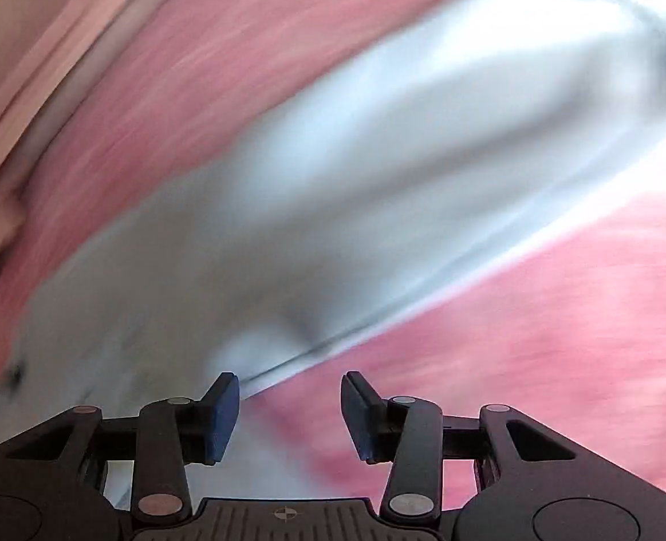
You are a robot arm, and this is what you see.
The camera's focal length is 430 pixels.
Question: Which object, pixel x=531, y=10 or pixel x=162, y=194, has more distance to the camera?
Answer: pixel x=162, y=194

Question: Which object, pixel x=383, y=43 or pixel x=546, y=488, has more distance to the camera?
Answer: pixel x=383, y=43

Question: Which object, pixel x=86, y=366 or pixel x=21, y=106, has more distance to the camera?
Answer: pixel x=21, y=106

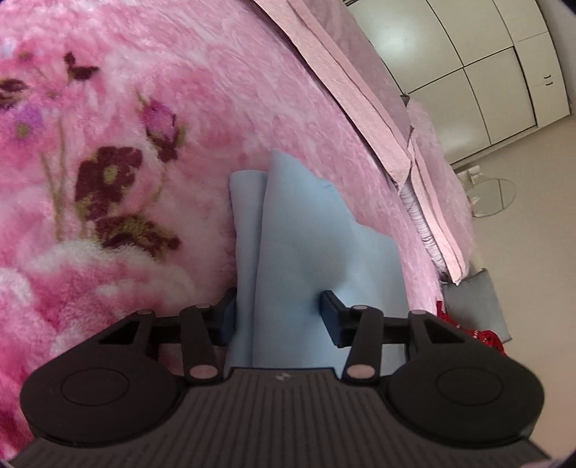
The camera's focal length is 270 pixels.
Question: Which object, pixel x=166, y=97 or pixel x=170, y=233, has more distance to the camera?
Answer: pixel x=166, y=97

Question: Which object, pixel x=485, y=312 or pixel x=480, y=236, has more distance to the camera?
Answer: pixel x=480, y=236

Question: Which object, pixel x=159, y=65 or pixel x=67, y=117, has more distance to the camera?
Answer: pixel x=159, y=65

